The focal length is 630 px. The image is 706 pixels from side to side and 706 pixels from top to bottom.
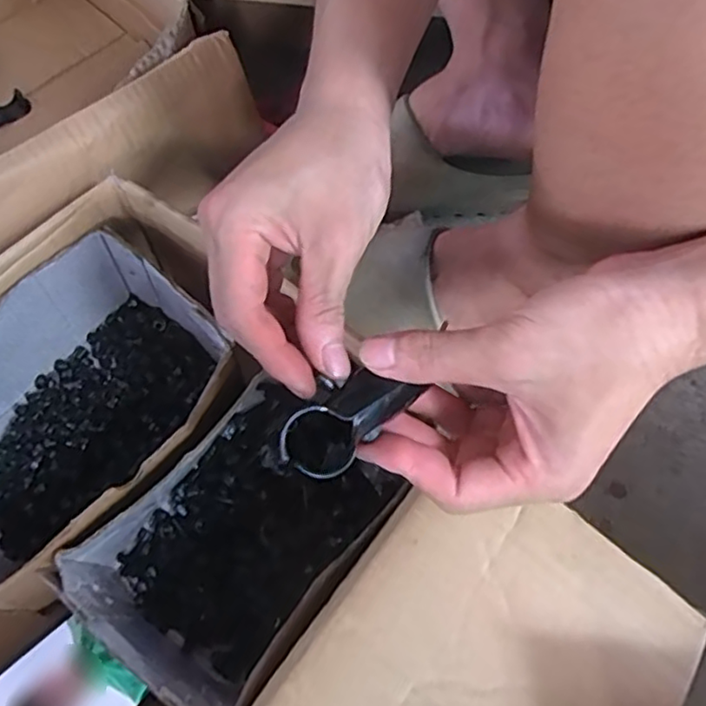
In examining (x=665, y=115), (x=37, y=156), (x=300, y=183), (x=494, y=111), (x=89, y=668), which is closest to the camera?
(x=665, y=115)

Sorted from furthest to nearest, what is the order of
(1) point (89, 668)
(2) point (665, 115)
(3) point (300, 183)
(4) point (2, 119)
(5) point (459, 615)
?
(4) point (2, 119) → (1) point (89, 668) → (5) point (459, 615) → (3) point (300, 183) → (2) point (665, 115)

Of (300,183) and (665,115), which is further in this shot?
(300,183)

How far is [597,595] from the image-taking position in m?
0.328

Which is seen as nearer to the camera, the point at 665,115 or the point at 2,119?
the point at 665,115

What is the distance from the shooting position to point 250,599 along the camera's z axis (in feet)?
1.357

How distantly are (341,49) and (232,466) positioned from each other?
27.8 centimetres

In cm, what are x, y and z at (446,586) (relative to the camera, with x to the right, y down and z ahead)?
(4.0, 10.3, 31.9)

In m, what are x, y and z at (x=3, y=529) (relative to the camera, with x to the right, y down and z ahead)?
(-0.240, 0.118, 0.431)

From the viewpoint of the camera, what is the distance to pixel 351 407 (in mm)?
275

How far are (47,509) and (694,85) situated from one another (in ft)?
1.413

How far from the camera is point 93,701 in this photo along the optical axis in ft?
1.230

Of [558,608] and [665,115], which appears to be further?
[558,608]

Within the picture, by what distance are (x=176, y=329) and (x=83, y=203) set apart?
4.65 inches

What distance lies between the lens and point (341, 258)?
271mm

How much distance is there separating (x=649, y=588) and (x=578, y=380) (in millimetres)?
133

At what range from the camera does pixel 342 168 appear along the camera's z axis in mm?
265

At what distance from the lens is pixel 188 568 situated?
1.380ft

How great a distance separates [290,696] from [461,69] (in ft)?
1.367

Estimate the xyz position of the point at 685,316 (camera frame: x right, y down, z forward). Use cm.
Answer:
(12.2, -1.6, 25.2)

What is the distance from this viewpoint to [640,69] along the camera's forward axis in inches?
7.82

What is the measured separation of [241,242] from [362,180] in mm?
61

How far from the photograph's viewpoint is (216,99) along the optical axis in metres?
0.498
